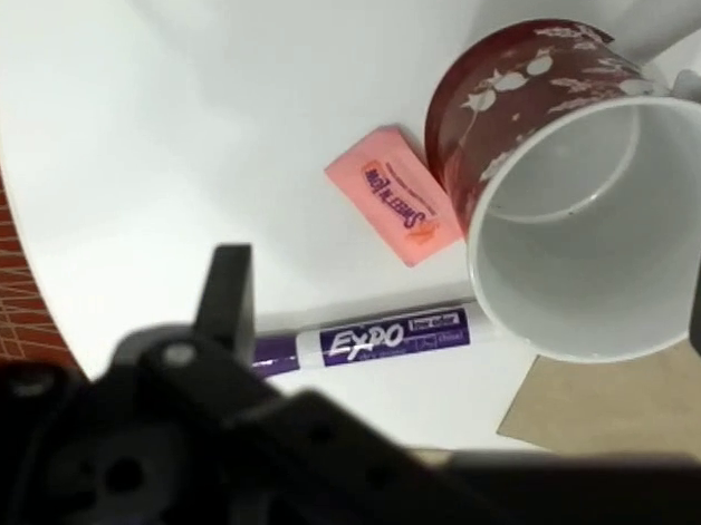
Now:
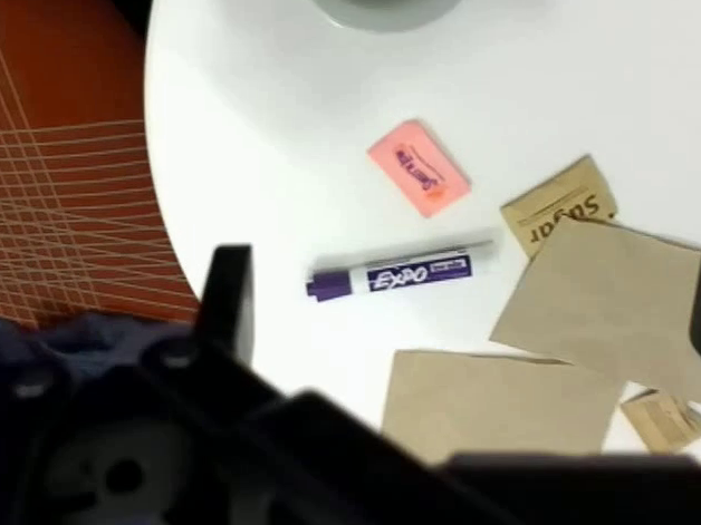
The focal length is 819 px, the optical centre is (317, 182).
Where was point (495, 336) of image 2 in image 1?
[504, 429]
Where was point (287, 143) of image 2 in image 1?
[202, 165]
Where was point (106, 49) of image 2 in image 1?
hidden
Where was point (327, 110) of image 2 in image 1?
[258, 118]
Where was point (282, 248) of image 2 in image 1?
hidden
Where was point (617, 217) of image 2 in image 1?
hidden
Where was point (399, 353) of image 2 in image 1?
hidden
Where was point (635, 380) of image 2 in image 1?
hidden
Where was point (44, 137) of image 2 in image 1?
out of view
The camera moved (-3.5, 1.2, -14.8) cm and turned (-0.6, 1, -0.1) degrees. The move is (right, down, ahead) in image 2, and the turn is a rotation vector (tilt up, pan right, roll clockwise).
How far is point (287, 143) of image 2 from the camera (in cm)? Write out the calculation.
In image 1: (202, 165)
Lens distortion: small
With the camera's turn undone = (202, 165) rotated by (0.6, -1, 0.1) degrees = (187, 156)
Shift in x = 187 - 287 = -100 px
Pixels from centre = 187 - 317 = -130 px
Depth = (focal length * move right - pixels from centre * move ahead) / shift = (819 * (-3.5) - (-130) * (-14.8)) / (-100) = (-2866.5 - 1924) / (-100) = -4790.5 / (-100) = 47.9 cm
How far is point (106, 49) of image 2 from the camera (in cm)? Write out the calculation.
In image 1: hidden, so can't triangulate
Estimated depth: about 76.7 cm
